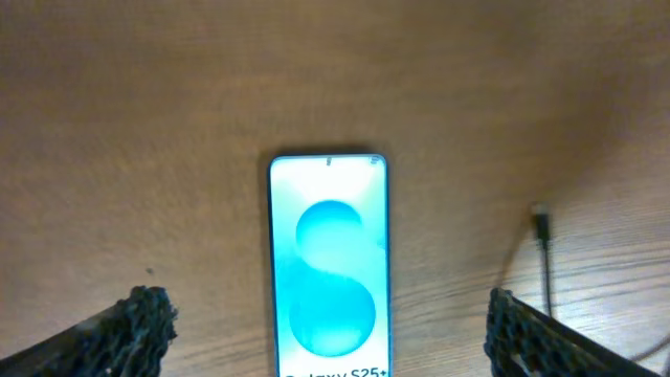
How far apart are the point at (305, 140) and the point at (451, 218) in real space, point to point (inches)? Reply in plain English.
They're about 4.4 inches apart.

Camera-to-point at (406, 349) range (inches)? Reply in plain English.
The depth is 9.3 inches.

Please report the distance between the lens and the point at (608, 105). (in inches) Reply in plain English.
The camera is 9.6 inches from the point at (608, 105).

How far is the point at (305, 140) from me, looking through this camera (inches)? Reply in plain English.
8.6 inches.

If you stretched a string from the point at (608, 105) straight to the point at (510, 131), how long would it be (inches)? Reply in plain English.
roughly 3.2 inches

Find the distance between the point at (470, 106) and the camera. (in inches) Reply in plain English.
Somewhere near 9.1 inches.

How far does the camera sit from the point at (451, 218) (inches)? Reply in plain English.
The camera is 9.2 inches from the point at (451, 218).

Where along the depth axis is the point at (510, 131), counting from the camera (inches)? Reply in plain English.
It's 9.3 inches away.

